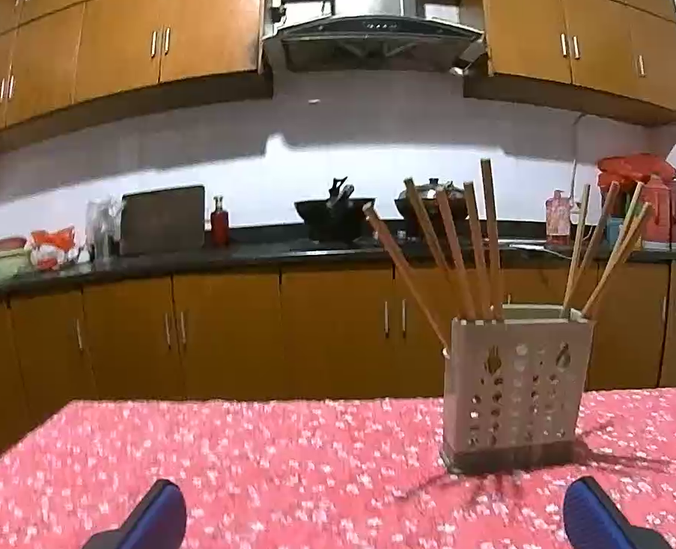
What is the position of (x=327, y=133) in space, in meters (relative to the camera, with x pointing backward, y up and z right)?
(-2.038, 0.647, -0.055)

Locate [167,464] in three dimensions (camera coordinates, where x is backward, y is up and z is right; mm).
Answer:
(-405, -180, -173)

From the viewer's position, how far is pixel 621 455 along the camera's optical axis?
37.3 centimetres

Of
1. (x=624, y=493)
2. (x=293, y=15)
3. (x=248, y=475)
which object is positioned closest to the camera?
(x=624, y=493)

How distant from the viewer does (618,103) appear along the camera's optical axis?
1784mm

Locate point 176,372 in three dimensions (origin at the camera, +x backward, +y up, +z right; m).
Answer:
(-1.545, -0.331, -0.581)

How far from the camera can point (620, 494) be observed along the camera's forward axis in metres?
0.306

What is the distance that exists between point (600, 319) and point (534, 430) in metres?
1.444

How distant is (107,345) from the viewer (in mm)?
1527

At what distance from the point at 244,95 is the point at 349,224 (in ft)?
2.647

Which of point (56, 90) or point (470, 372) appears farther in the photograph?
point (56, 90)

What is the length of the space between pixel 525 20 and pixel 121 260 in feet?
6.468

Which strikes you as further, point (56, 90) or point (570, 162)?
point (570, 162)

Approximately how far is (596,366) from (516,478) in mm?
1500

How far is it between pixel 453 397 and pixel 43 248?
215.5 centimetres

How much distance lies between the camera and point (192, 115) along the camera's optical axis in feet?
6.633

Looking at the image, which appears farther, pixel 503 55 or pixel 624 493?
pixel 503 55

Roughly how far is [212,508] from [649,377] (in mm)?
1908

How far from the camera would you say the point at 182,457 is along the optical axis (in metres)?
0.421

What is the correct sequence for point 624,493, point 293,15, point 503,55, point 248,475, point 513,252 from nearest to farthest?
point 624,493 < point 248,475 < point 513,252 < point 503,55 < point 293,15

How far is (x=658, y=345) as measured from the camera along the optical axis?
157.2 centimetres

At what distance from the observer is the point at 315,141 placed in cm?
204.1

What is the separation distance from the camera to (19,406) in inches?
58.14
